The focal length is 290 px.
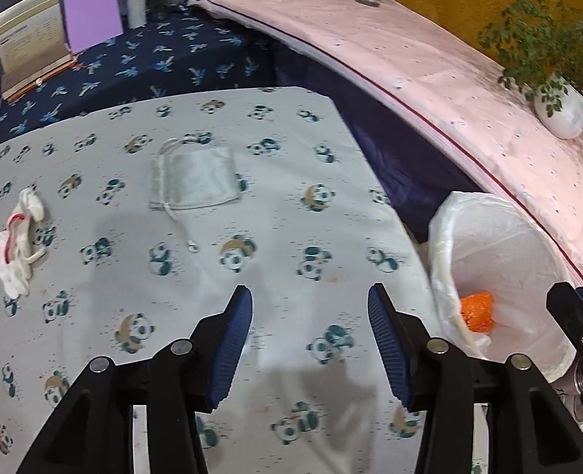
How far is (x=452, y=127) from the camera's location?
0.352m

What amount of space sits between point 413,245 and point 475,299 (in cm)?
23.1

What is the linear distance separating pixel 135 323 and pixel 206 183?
0.500ft

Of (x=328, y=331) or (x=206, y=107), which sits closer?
(x=328, y=331)

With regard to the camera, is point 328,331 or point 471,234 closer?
point 328,331

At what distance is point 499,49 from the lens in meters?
0.432

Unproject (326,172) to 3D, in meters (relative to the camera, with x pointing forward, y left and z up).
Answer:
(0.319, -0.039, 0.071)

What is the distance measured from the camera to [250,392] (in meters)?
0.196

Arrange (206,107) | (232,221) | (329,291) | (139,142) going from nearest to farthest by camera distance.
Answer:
(329,291)
(232,221)
(139,142)
(206,107)

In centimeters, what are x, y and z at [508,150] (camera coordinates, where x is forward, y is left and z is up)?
(35.9, -34.8, 13.2)

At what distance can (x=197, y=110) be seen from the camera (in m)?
0.356

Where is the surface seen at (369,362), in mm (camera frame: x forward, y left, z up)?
(214, -61, -102)

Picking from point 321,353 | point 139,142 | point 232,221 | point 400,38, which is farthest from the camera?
point 400,38

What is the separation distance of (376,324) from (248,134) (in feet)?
0.968

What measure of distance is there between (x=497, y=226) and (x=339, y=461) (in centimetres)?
35.9

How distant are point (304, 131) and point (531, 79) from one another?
0.560 m

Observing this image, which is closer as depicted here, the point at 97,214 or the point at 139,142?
the point at 97,214

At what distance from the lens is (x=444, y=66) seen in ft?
1.670

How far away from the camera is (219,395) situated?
0.237 feet

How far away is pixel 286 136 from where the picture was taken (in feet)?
1.133

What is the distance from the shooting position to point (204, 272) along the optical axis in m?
0.242

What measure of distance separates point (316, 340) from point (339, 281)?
0.185 ft

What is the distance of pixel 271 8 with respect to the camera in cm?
53.7
